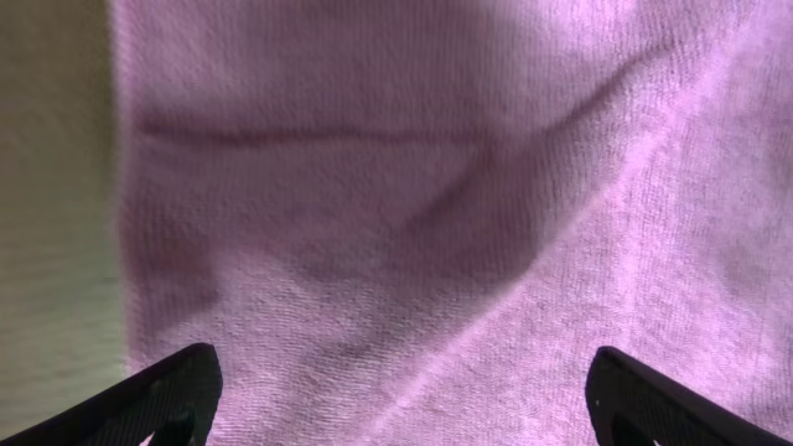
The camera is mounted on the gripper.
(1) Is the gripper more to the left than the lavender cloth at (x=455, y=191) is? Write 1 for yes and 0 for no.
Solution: 1
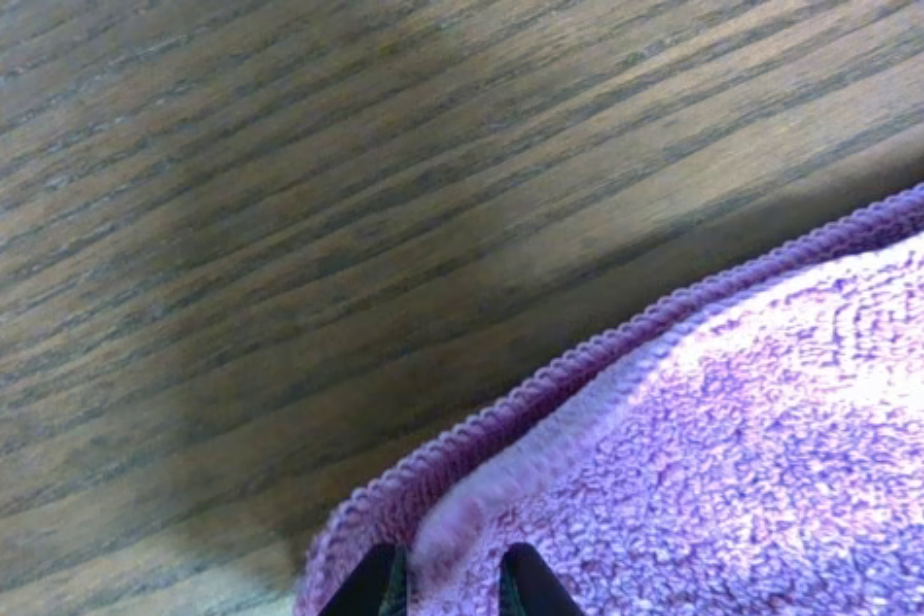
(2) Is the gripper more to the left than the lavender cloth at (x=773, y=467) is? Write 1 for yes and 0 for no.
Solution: 1
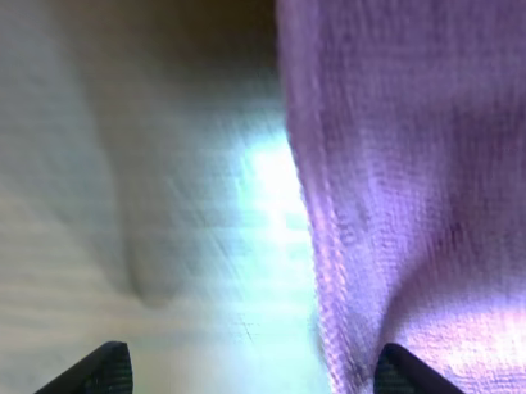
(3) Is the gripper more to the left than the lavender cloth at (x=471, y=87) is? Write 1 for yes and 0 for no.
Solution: 1
